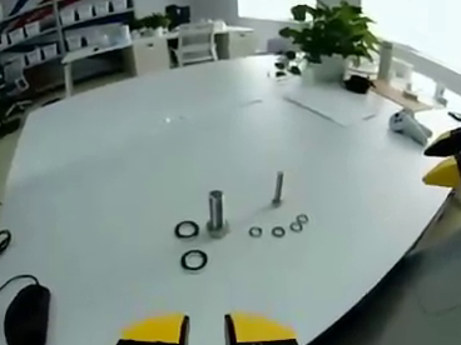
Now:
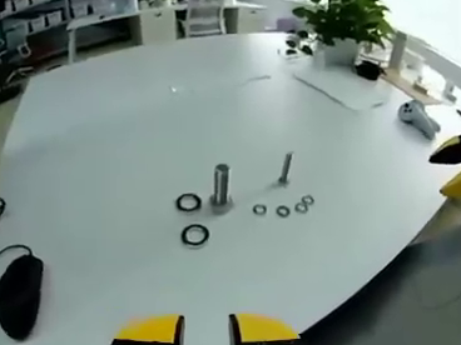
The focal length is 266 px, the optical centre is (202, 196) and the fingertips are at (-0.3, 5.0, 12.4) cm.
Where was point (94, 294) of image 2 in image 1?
[99, 319]
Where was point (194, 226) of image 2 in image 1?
[193, 251]
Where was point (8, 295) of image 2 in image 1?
[17, 322]
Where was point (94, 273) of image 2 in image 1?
[99, 299]
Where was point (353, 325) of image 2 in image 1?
[356, 339]
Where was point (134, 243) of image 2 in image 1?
[136, 270]
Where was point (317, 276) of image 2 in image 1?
[315, 293]
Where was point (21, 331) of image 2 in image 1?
out of view
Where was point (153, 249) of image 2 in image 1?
[154, 275]
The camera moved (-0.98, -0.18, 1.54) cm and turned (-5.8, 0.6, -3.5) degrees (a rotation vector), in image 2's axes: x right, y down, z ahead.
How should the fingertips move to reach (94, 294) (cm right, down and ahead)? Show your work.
Match in image 1: (99, 319)
Lens distortion: too large to triangulate
Estimated depth ≈ 27.9 cm
Right of the camera ≈ -12.6 cm
Down from the camera ≈ 11.5 cm
Offset = (right, down, depth) - fingertips = (-12.6, 11.5, 27.9) - (-0.3, 5.0, 12.4) = (-12.3, 6.5, 15.5) cm
Would the fingertips close on that exact spot? no
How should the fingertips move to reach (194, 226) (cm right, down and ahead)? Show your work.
Match in image 1: (193, 251)
Lens distortion: small
Without the rotation = (193, 251) rotated by (5.8, -0.6, 3.5) degrees = (188, 223)
Disparity in x = 188 - 194 = -6 px, too small to triangulate
Estimated depth ≈ 34.5 cm
Right of the camera = (x - centre x) · depth / focal length = (194 - 202) · 34.5 / 266 = -1.0 cm
Down from the camera = (y - centre y) · depth / focal length = (226 - 196) · 34.5 / 266 = 3.9 cm
Offset = (right, down, depth) - fingertips = (-1.0, 3.9, 34.5) - (-0.3, 5.0, 12.4) = (-0.7, -1.1, 22.1) cm
Would the fingertips close on that exact spot? no
